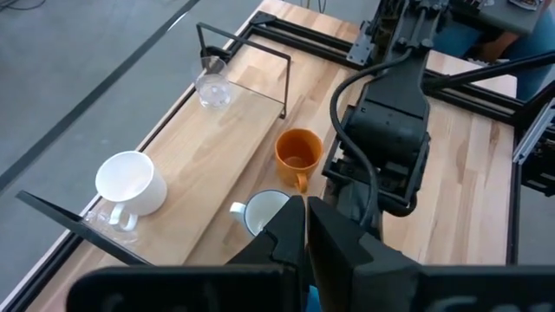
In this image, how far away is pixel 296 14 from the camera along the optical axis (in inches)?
33.69

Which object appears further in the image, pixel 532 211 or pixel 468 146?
pixel 532 211

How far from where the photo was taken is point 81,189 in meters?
1.43

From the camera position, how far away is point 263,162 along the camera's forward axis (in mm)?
605

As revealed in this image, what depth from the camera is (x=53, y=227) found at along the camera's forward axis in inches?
52.23

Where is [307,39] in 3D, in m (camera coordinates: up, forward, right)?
(0.338, 0.794, 0.078)

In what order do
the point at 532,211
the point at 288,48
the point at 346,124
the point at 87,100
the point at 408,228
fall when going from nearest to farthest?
the point at 346,124 → the point at 408,228 → the point at 288,48 → the point at 532,211 → the point at 87,100

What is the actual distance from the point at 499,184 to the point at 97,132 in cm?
184.0

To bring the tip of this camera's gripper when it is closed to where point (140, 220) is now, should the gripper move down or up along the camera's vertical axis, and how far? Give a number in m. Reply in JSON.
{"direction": "down", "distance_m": 0.089}

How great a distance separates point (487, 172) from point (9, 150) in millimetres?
2170

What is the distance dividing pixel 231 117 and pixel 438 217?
47.0cm

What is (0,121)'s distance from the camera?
163.1 centimetres

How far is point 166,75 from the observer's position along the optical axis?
72.33 inches

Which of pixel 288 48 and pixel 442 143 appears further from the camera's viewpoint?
pixel 288 48

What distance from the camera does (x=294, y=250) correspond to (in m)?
0.06

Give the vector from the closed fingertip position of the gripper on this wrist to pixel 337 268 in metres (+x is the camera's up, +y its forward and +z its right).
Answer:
(-0.007, -0.042, 0.004)

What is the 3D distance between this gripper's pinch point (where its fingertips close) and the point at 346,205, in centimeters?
11.6

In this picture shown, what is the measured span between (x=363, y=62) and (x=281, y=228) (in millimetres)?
745

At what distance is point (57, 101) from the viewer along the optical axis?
67.54 inches

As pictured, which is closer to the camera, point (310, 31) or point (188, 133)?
point (188, 133)

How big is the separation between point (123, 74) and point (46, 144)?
0.62 meters

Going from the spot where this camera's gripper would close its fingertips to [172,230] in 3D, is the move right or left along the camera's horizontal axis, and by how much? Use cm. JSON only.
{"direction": "left", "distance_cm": 19.5}

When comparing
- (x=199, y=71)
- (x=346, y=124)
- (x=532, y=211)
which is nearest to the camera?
(x=346, y=124)

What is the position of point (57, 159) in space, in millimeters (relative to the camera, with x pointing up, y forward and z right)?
(-2, 1516, -1213)

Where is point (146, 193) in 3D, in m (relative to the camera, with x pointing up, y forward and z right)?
(-0.054, 0.430, -0.206)

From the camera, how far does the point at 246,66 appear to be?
2.430 feet

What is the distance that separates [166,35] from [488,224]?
2201 millimetres
